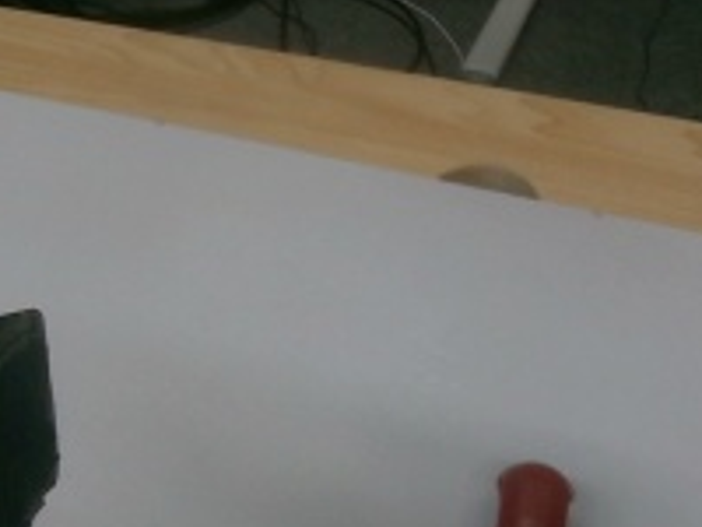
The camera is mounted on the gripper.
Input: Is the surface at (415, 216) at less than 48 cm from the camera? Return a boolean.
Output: True
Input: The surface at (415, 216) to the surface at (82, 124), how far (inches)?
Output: roughly 6.6 in
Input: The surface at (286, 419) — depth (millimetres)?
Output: I'd say 247 mm.
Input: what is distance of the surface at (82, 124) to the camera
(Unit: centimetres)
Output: 36.0 cm, roughly.
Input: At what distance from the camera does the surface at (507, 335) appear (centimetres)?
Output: Somewhere near 26.6 cm.
